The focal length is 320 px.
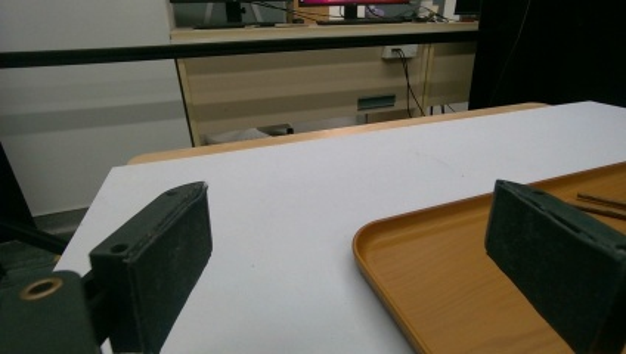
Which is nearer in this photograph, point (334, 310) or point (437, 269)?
point (334, 310)

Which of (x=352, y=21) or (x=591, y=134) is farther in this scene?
(x=352, y=21)

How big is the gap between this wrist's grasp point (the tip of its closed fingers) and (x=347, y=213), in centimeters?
16.7

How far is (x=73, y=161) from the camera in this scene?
4.003ft

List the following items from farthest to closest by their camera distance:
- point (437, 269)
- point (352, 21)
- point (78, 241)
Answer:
point (352, 21), point (78, 241), point (437, 269)

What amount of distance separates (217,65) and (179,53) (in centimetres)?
32.1

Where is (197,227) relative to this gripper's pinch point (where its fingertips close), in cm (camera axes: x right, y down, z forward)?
(-4.1, 0.6, -2.7)

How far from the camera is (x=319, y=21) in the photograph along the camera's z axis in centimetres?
160.9

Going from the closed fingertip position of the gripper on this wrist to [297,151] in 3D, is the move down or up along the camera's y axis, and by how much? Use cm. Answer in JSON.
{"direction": "up", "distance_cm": 4.0}

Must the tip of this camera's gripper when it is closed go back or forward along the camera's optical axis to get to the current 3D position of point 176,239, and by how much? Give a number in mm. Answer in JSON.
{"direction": "back", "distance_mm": 38}

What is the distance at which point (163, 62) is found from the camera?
119.1 centimetres

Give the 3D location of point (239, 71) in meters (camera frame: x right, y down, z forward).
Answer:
(-0.303, -0.433, 1.312)

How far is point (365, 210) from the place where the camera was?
0.282 meters

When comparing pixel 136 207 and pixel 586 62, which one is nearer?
pixel 136 207

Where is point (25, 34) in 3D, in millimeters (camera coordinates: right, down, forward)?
(-939, -464, 1038)

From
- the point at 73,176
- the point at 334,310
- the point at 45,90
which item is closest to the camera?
the point at 334,310

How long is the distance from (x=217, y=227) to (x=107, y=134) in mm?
1210

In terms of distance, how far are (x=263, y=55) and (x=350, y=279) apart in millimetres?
1260

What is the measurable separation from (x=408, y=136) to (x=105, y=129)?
120.4 centimetres

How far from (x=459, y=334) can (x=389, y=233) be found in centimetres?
8.8

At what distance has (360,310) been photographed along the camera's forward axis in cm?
18.5

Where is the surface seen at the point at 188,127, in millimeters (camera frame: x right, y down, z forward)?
(-516, -203, 1313)

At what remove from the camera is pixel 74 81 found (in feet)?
3.679

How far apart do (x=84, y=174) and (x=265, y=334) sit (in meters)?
1.396

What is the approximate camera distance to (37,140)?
1154mm

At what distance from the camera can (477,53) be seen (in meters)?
1.361

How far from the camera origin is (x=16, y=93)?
108.1cm
